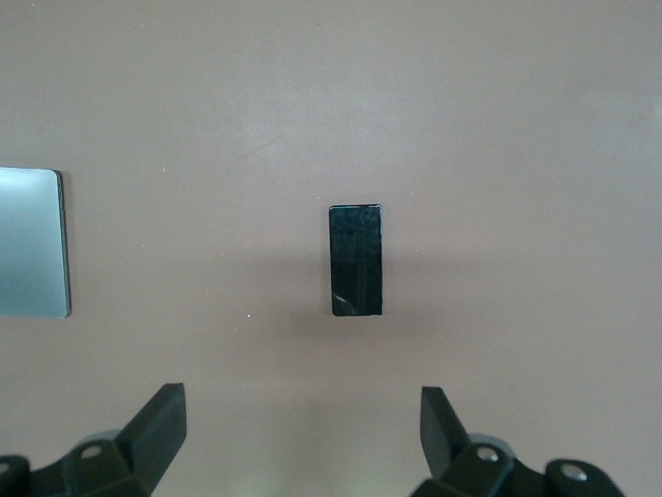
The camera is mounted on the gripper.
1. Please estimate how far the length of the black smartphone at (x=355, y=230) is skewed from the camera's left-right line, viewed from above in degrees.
Approx. 89°
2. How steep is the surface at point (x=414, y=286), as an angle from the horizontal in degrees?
Approx. 0°
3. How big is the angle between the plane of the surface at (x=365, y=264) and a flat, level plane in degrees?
Approx. 1°
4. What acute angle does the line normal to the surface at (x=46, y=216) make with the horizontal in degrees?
Approx. 88°
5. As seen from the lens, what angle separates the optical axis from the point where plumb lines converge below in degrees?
Approx. 10°
